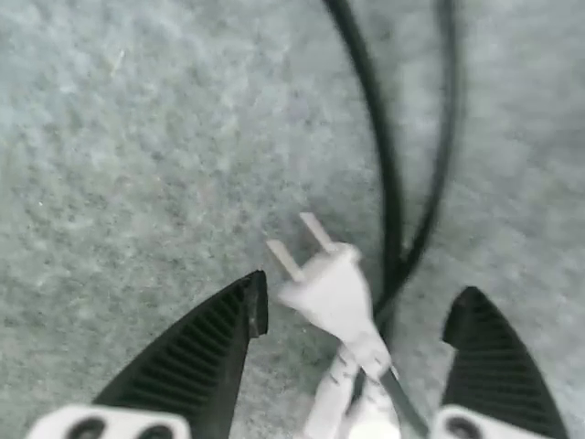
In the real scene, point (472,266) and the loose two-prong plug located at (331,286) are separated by 5 cm, point to point.
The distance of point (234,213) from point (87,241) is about 5 cm.
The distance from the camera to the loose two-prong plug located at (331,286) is 11 cm.
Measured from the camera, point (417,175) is 12 cm away.
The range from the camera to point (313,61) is 11 cm.
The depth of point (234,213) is 12 cm.
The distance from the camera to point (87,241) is 13 cm.
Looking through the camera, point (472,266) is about 13 cm away.
